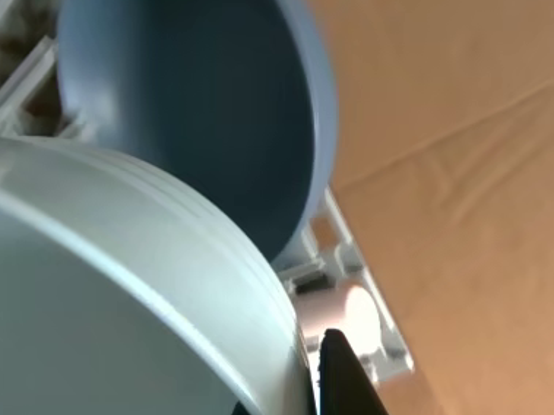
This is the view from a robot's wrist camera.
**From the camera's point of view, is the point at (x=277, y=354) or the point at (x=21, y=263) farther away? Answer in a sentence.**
Out of the point at (x=21, y=263) and the point at (x=277, y=354), the one further from the camera is the point at (x=21, y=263).

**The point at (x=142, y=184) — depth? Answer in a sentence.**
In camera coordinates, the point at (x=142, y=184) has a depth of 8.8 cm.

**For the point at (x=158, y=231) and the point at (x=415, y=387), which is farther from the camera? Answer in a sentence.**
Measured from the camera, the farther of the point at (x=158, y=231) and the point at (x=415, y=387) is the point at (x=415, y=387).

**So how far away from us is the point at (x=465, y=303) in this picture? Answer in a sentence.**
The point at (x=465, y=303) has a depth from the camera of 61.9 cm.

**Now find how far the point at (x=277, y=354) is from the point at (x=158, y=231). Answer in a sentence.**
Between the point at (x=158, y=231) and the point at (x=277, y=354), the distance is 2.8 cm.

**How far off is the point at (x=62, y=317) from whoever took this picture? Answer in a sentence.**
The picture puts the point at (x=62, y=317) at a depth of 11.9 cm.

